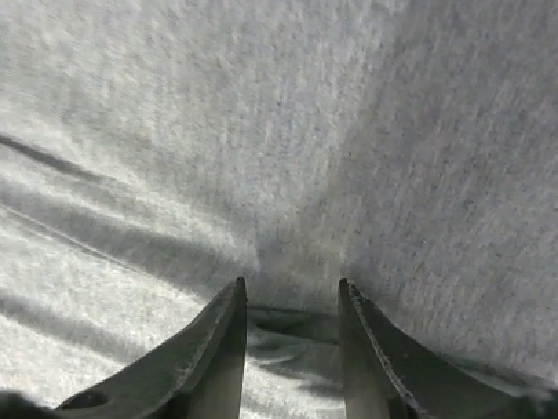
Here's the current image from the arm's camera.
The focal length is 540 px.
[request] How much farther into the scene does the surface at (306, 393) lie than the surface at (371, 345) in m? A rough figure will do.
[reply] 0.10
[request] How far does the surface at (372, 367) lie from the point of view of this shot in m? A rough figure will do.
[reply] 0.09
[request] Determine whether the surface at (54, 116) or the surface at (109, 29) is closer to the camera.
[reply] surface at (109, 29)
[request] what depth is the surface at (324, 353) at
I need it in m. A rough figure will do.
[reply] 0.17
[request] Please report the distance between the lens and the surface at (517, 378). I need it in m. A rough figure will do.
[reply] 0.16
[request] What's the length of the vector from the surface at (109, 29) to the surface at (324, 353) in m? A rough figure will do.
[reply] 0.11
